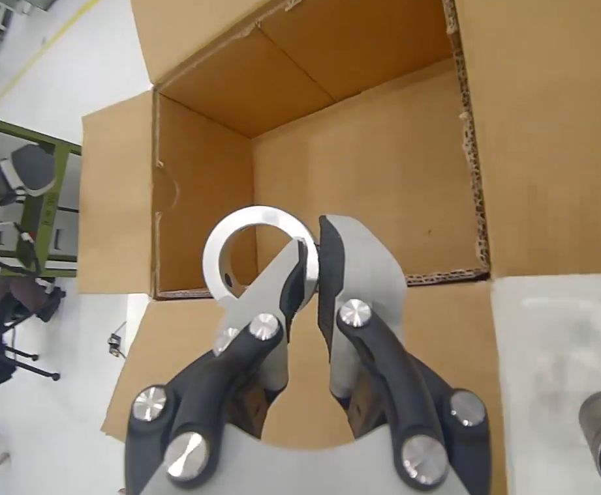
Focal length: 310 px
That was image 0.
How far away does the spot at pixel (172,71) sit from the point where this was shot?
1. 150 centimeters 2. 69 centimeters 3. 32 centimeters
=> 3. 32 centimeters
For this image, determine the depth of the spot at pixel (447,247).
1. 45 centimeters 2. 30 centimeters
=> 2. 30 centimeters
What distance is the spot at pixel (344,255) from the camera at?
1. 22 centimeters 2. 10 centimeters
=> 2. 10 centimeters
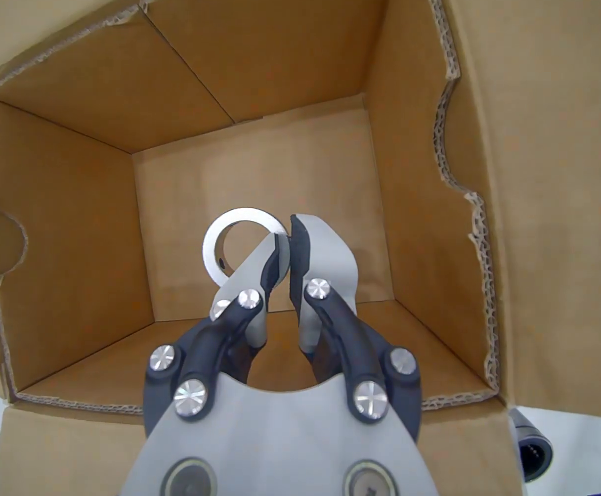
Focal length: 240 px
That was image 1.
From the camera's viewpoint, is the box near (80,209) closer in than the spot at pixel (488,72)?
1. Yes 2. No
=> 2. No
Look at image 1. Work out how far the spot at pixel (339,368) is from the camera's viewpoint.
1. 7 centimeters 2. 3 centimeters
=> 1. 7 centimeters
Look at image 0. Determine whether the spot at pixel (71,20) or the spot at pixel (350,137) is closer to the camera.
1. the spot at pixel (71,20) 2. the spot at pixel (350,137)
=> 2. the spot at pixel (350,137)
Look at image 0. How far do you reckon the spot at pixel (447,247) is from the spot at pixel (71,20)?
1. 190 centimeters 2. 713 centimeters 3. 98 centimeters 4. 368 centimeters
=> 4. 368 centimeters
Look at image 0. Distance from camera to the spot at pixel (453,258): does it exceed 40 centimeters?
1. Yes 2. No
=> 2. No
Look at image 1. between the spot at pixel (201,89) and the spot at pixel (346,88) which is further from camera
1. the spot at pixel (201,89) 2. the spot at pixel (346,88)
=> 2. the spot at pixel (346,88)
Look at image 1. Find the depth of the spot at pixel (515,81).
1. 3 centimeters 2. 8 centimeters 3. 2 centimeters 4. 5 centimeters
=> 2. 8 centimeters
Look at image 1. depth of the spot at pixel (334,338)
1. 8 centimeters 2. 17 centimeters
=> 1. 8 centimeters
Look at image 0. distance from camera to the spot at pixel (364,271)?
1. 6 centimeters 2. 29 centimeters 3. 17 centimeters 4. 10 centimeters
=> 4. 10 centimeters
